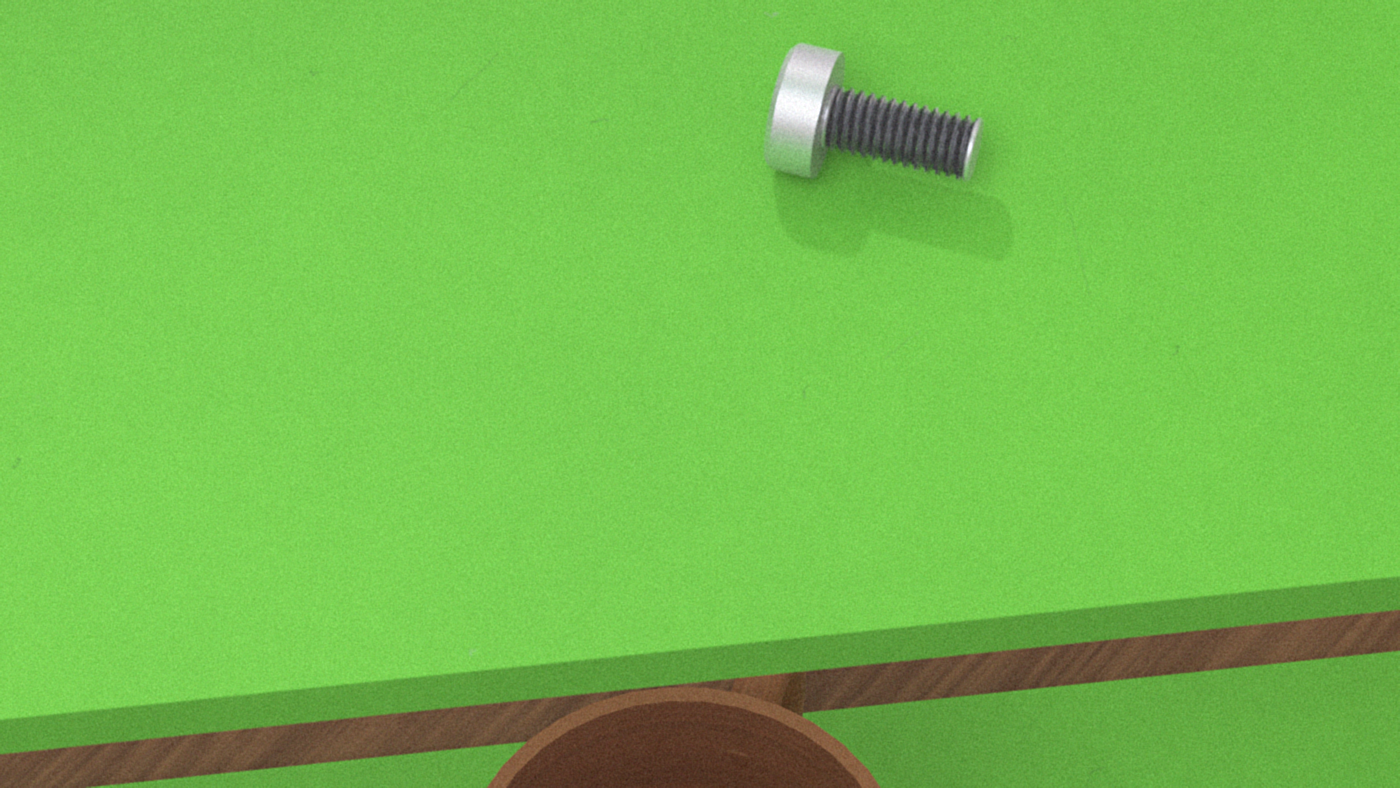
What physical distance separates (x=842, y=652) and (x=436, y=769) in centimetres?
31.3

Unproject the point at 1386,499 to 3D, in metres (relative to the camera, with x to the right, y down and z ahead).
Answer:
(0.096, 0.015, 0.590)

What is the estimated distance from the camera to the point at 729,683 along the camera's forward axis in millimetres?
904

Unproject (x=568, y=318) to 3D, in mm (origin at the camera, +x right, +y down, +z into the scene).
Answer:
(-19, -11, 607)

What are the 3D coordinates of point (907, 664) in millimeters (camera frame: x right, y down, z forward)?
(45, 58, 908)

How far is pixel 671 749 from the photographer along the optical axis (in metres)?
0.787

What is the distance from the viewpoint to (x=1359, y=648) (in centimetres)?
91.2

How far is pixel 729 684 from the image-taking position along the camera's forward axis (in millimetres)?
904

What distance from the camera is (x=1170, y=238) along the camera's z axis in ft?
2.025

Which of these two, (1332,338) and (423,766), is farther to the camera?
(423,766)

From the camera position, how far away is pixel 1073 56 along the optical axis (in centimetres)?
63.8

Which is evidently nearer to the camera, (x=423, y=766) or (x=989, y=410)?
(x=989, y=410)

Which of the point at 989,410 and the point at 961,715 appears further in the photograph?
the point at 961,715

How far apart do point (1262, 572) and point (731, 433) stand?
3.02 inches

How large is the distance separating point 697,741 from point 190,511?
216 millimetres

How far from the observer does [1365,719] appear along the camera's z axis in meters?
0.891

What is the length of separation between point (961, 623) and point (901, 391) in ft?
0.130

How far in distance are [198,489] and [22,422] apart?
0.092ft

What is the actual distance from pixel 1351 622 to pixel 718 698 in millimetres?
198

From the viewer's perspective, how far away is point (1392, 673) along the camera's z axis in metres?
0.898

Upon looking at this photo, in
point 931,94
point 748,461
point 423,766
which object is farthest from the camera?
point 423,766

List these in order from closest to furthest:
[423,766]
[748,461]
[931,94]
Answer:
[748,461]
[931,94]
[423,766]

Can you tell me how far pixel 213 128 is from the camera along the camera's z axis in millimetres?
627
